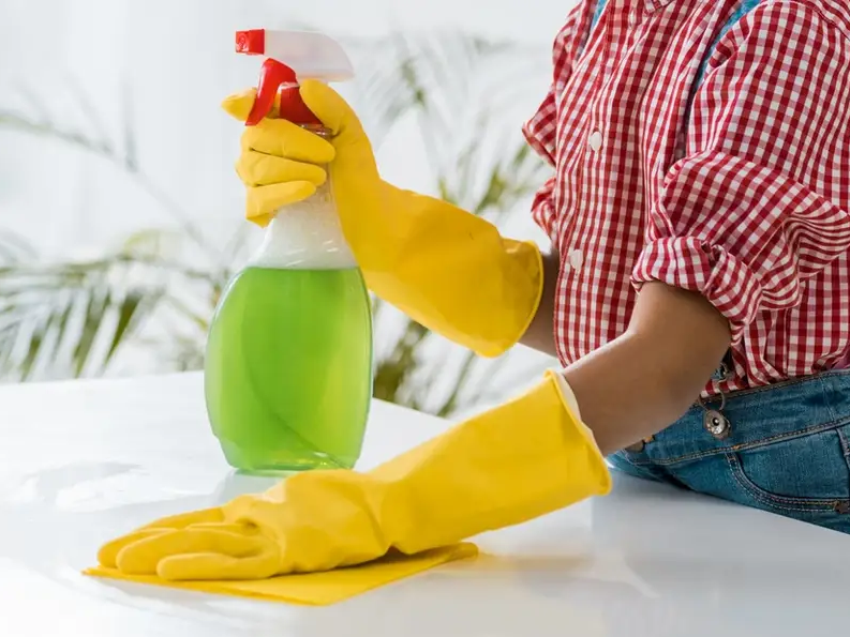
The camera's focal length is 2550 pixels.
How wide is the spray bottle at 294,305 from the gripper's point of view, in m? 0.09 m
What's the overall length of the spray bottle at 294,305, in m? 0.26 m
